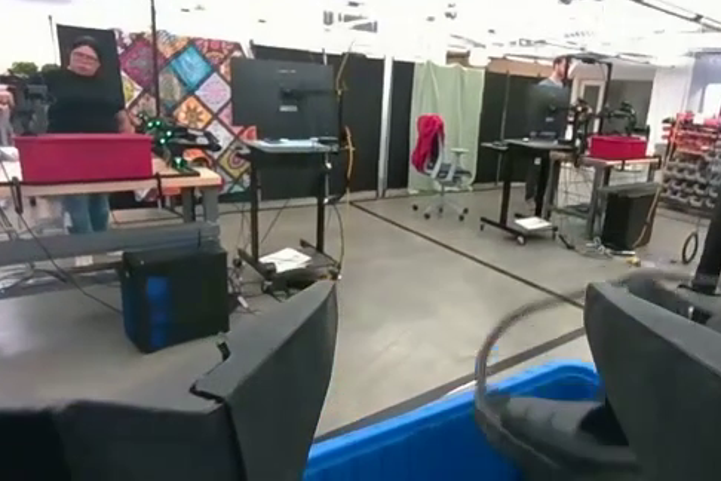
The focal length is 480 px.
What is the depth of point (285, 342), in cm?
7.5
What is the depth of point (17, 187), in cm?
220.3
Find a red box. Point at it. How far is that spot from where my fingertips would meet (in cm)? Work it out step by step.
Where the fingertips would meet: pixel (464, 302), depth ≈ 11.0 cm
Red box: pixel (64, 159), depth ≈ 224.6 cm
Forward = object depth − fingertip depth = 224.6 − 11.0 = 213.6 cm
Right of the fingertips ≈ -168.8 cm
Down from the fingertips ≈ -29.7 cm
Distance = √(forward² + right² + down²) = √(213.6² + (-168.8)² + (-29.7)²) = 273.9 cm
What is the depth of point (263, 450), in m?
0.068
